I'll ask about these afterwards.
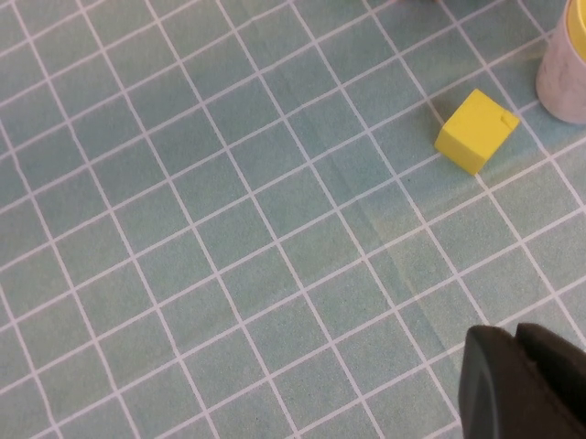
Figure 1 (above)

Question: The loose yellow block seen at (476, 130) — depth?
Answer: 357 mm

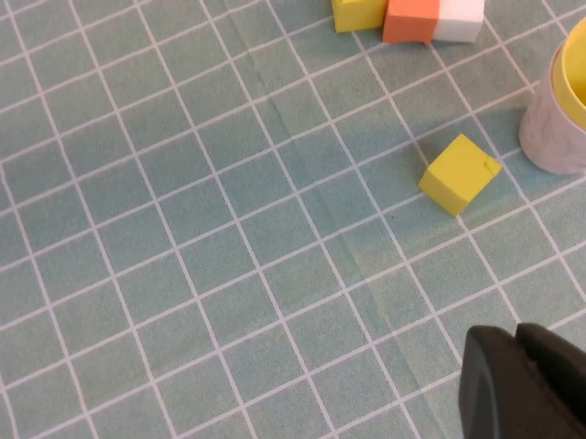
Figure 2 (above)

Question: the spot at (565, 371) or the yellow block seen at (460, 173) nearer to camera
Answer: the spot at (565, 371)

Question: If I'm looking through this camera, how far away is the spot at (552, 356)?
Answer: 99 mm

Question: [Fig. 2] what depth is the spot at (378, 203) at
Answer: 402 mm

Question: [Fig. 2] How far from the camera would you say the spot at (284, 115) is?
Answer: 423 mm

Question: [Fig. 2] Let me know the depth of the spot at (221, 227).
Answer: 403 mm

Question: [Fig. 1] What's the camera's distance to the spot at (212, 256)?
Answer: 394 mm

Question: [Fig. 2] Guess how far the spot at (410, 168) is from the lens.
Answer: 407 mm

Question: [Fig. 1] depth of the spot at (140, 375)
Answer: 382 mm

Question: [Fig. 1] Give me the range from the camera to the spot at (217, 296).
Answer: 388 mm

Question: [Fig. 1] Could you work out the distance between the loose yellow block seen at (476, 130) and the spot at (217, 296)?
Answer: 205 mm

